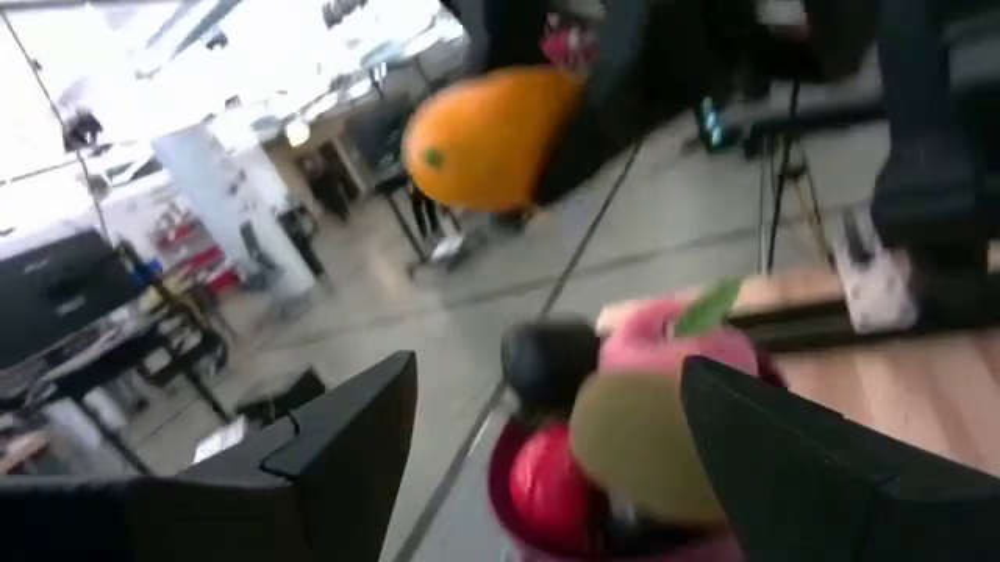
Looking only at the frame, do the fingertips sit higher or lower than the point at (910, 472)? Higher.
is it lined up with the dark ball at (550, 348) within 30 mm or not No.
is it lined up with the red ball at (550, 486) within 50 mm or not No.
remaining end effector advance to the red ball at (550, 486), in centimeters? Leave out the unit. 8.8
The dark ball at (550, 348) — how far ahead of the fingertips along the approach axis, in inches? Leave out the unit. 5.6
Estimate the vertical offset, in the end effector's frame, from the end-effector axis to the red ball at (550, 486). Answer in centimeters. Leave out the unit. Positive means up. -10.8
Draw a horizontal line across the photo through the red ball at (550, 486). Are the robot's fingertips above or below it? Above.
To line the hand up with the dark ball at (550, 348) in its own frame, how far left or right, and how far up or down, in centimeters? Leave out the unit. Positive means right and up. [1.4, -6.7]
